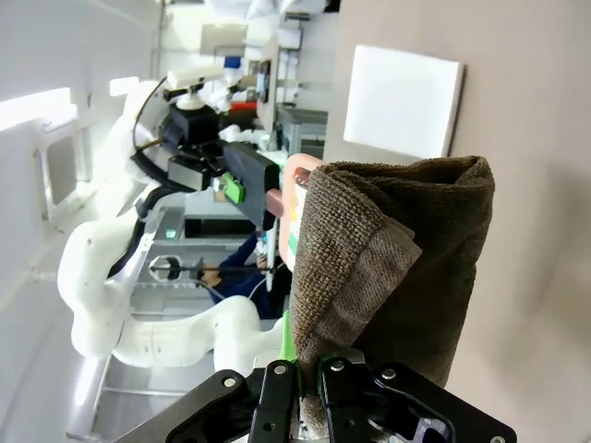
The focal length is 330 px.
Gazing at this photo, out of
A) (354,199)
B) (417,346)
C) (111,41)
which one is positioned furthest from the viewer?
(111,41)

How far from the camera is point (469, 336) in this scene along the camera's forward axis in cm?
27.9

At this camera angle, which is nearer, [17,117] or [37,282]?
[17,117]

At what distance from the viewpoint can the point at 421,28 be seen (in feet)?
1.13

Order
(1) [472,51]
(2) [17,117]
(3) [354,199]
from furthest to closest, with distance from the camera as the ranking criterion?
(2) [17,117] > (1) [472,51] > (3) [354,199]

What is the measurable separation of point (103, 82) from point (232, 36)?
241.9 cm

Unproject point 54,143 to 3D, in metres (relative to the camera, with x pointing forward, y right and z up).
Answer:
(2.166, -1.935, 0.684)

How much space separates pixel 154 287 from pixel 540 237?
464.7cm

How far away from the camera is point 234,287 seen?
2715mm

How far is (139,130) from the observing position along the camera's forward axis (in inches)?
17.21

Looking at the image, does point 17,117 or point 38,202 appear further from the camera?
point 38,202

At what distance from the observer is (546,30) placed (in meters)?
0.17

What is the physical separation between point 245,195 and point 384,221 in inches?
12.54

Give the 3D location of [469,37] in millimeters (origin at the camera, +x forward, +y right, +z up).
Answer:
(263, 171, 188)

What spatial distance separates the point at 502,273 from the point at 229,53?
534.2 centimetres

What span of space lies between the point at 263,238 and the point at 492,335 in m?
2.37

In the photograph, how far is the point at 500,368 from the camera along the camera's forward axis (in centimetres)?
23.1

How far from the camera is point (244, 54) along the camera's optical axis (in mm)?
4732

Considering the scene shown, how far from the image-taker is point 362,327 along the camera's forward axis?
0.351ft

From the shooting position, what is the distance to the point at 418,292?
117 millimetres

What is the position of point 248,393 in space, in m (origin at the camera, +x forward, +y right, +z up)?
(0.097, -0.015, -0.052)

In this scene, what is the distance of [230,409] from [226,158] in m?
0.35

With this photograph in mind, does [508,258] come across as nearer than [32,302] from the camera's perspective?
Yes
